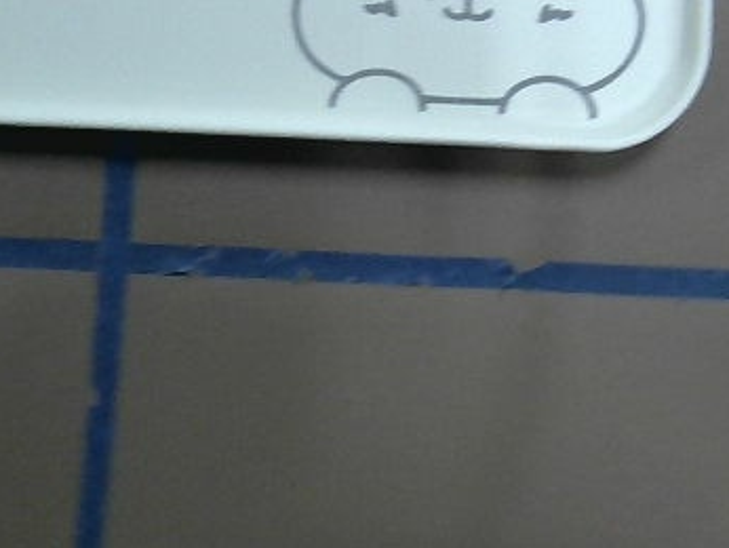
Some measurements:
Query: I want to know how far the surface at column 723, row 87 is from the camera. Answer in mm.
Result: 307 mm
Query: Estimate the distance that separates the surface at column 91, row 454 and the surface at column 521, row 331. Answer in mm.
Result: 143 mm
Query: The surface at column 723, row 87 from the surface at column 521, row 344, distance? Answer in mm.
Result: 106 mm
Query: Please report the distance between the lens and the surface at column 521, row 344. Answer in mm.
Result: 311 mm
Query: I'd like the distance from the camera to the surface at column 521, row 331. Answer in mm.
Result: 311 mm
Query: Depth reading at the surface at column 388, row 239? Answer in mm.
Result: 314 mm
